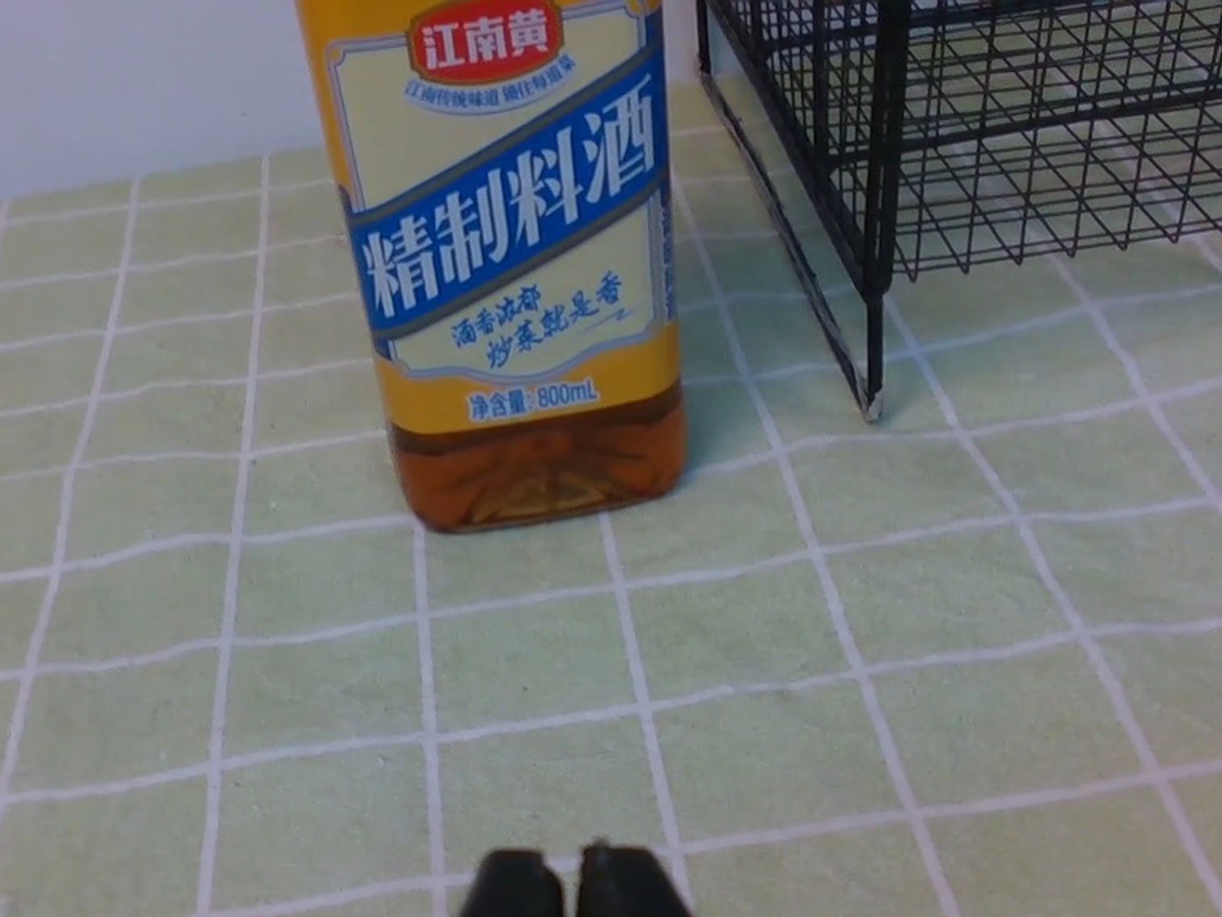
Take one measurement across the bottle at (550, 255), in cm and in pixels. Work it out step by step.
Physical span ≈ 7.1 cm
Edge pixels: (356, 267), (670, 249)
Apparent span = √((670 − 356)² + (267 − 249)²) = 315 px
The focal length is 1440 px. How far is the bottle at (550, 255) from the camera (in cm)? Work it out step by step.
Distance from the camera = focal length × physical span / apparent span = 1440 × 7.1 / 315 = 32.5 cm
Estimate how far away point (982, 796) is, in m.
0.288
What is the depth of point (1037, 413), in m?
0.378
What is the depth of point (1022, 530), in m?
0.345
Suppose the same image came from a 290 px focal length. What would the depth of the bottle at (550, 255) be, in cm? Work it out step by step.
Distance from the camera = focal length × physical span / apparent span = 290 × 7.1 / 315 = 6.5 cm
